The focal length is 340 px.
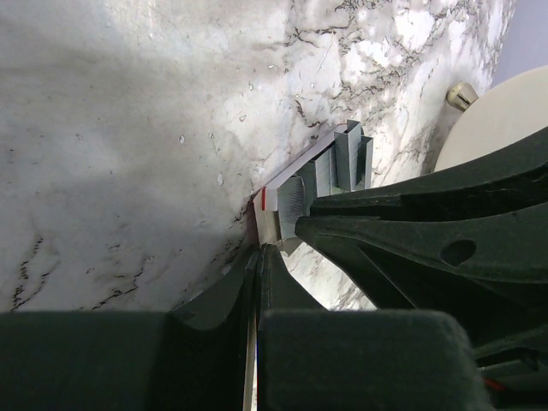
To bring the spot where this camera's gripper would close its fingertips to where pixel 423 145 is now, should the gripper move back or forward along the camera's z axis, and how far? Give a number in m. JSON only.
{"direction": "forward", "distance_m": 0.187}

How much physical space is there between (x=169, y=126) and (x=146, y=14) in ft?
0.10

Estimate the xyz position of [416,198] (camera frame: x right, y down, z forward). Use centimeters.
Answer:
(4.8, -0.4, 11.5)

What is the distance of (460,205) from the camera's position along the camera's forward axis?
105 mm

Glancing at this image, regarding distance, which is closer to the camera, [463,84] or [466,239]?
[466,239]

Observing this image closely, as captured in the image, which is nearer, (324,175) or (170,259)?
(170,259)

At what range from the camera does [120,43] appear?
81mm

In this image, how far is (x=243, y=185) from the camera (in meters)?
0.14

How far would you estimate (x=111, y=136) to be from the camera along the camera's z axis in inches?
3.43

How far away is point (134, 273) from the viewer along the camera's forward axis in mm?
106

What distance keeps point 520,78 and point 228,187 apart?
0.31m

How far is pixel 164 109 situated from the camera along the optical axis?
3.81 inches

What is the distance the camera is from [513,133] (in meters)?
0.30

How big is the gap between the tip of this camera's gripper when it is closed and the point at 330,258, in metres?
0.03

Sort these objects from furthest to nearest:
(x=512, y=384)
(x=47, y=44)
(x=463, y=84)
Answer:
(x=463, y=84)
(x=512, y=384)
(x=47, y=44)

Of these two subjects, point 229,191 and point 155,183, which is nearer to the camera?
point 155,183

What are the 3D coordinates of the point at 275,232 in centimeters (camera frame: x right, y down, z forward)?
(-0.1, 1.0, 15.7)

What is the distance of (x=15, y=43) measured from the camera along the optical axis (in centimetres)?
6.6

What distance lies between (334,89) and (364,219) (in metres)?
0.08

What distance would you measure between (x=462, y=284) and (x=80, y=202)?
11.5 cm

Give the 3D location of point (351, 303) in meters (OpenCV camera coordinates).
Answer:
(0.068, 0.086, 0.308)

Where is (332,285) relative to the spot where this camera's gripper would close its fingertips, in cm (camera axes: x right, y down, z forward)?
(4.9, 3.9, 10.5)

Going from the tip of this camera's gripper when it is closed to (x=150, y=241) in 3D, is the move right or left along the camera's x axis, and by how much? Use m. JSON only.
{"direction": "left", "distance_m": 0.033}

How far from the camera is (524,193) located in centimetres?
9.1

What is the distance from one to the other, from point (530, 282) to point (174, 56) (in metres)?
0.10

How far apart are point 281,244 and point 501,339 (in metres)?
0.10

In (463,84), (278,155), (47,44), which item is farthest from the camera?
(463,84)
